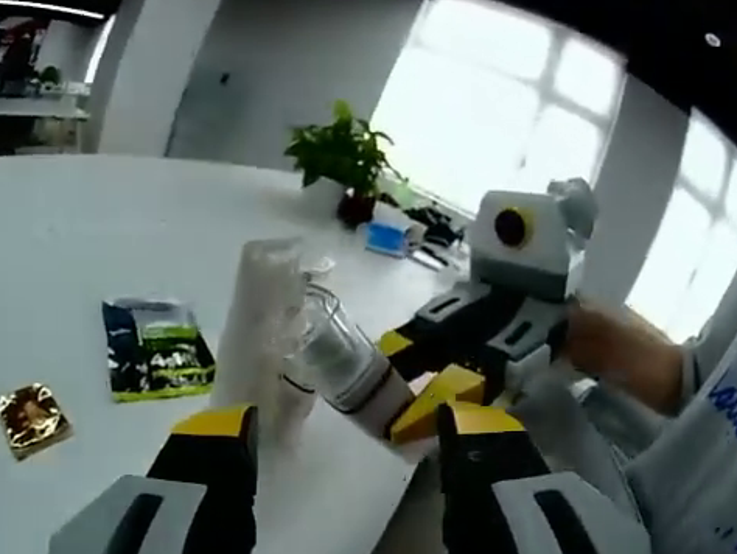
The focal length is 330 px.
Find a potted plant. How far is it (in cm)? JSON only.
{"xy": [339, 151], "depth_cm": 103.3}
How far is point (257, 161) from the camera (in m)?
2.842
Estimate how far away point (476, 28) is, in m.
1.935
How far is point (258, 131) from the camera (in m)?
2.769
